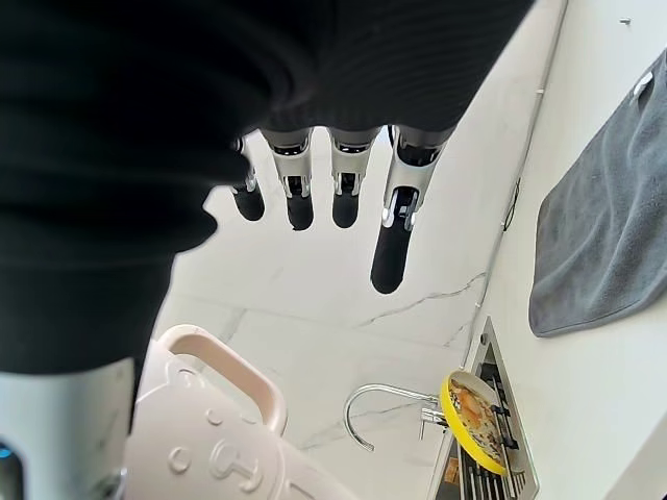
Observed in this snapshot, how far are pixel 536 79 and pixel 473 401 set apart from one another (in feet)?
1.999

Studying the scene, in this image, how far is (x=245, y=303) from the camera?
103.1 cm

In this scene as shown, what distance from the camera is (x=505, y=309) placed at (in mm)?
634

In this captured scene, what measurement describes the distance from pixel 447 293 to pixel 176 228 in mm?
842

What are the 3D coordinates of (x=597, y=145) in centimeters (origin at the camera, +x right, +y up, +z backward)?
(33.8, 15.0, -39.6)

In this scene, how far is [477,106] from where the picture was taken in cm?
64.6

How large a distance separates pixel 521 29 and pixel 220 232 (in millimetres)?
806

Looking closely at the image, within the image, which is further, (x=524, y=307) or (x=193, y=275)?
(x=193, y=275)

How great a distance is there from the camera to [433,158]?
10.9cm

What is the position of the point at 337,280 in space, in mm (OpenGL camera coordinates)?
(50, -34, -898)

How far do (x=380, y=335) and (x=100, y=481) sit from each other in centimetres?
90.0

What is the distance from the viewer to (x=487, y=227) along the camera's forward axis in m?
0.735

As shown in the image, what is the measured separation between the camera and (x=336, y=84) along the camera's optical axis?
0.075 metres

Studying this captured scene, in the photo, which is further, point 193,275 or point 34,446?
point 193,275

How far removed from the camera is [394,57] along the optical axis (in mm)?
68

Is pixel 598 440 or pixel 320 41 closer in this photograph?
pixel 320 41

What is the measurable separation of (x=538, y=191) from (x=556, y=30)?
282 mm

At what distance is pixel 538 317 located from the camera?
18.48 inches

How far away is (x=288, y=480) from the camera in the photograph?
121mm

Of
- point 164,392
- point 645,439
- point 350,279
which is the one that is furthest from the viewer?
point 350,279

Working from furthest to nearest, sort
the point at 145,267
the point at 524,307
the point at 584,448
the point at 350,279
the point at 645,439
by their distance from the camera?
the point at 350,279
the point at 524,307
the point at 584,448
the point at 645,439
the point at 145,267

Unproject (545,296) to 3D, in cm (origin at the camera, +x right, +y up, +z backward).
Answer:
(31.3, -3.8, -45.4)

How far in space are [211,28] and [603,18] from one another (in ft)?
2.089
